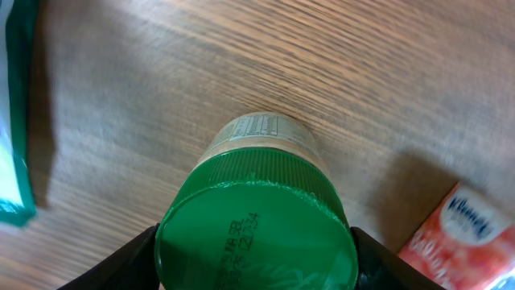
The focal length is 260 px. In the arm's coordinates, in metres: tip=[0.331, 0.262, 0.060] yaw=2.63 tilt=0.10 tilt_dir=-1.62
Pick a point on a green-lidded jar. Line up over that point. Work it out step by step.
Green-lidded jar: pixel (254, 232)
Where the gripper would land: (254, 240)
Gap right in the image ≈ 0.001 m
Gap up in the image ≈ 0.014 m
Image right, in the arm's axes = (cos(yaw), sin(yaw)) = (cos(2.63), sin(2.63)) = (-0.872, 0.490)
Image up, in the arm's axes = (-sin(yaw), cos(yaw)) = (-0.490, -0.872)
Move = gap right × image right + gap up × image up = 0.001 × (-0.872, 0.490) + 0.014 × (-0.490, -0.872) = (-0.008, -0.012) m
Goal = tip + move = (0.331, 0.262) + (-0.008, -0.012) = (0.323, 0.250) m
Distance to move = √((-0.008)² + (-0.012)²) = 0.014 m
Lined up already (within 0.02 m)? 0.014 < 0.02, so yes
